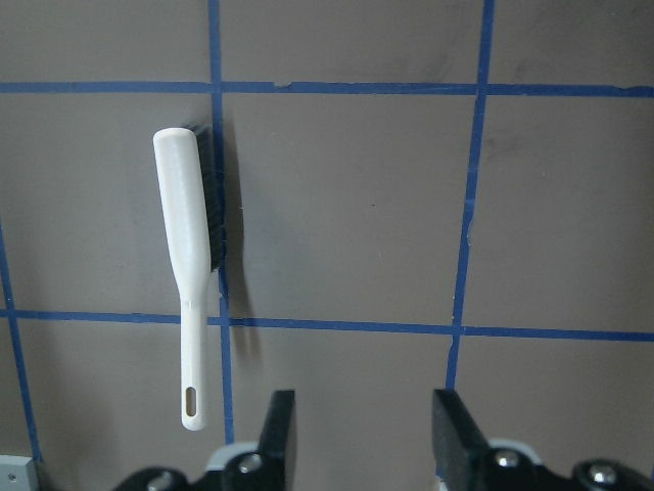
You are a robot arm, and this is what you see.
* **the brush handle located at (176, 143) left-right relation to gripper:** left
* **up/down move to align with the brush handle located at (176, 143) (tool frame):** up 5 in
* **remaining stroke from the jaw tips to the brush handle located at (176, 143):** 10 in
